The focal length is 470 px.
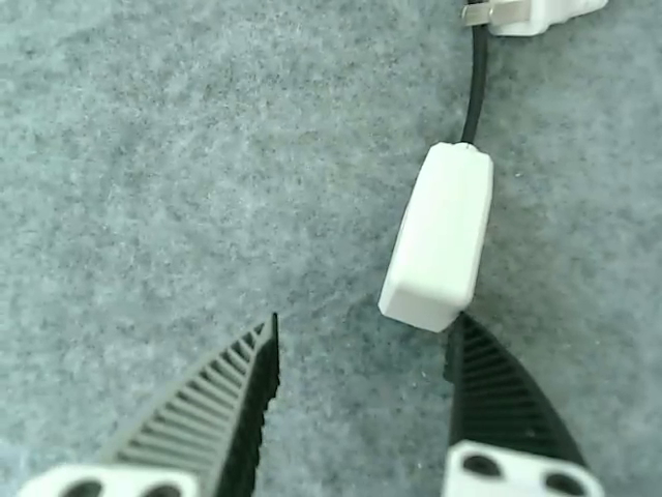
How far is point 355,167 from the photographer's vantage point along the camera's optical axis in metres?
0.161

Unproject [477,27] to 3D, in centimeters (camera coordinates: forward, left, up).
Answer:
(16.4, -5.2, 7.8)

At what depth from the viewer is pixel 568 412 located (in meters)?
0.154

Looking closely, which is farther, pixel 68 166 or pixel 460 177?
pixel 68 166

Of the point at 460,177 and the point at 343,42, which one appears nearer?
the point at 460,177

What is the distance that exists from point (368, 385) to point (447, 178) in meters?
0.071

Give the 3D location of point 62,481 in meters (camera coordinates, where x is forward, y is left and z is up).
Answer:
(0.071, 0.041, -0.036)

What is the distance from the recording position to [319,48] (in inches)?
6.52

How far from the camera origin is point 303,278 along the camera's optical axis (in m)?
0.156

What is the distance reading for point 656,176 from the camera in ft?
0.534

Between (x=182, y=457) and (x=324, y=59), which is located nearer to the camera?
(x=182, y=457)

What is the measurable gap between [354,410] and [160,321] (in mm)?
70

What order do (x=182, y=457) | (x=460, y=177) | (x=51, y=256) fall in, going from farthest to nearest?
1. (x=51, y=256)
2. (x=460, y=177)
3. (x=182, y=457)

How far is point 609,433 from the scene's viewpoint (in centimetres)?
15.3

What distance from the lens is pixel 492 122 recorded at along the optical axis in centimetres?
16.4

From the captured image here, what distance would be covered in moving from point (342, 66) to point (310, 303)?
0.275ft

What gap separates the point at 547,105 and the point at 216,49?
11.8 cm

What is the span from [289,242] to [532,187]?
86 mm

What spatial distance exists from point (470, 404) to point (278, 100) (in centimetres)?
11.8

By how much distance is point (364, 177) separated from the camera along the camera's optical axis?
16.1 cm

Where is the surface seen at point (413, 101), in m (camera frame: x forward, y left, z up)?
(0.164, -0.030, 0.052)

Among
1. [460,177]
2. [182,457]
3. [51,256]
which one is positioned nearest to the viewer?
[182,457]

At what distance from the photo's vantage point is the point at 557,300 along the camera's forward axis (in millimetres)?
157
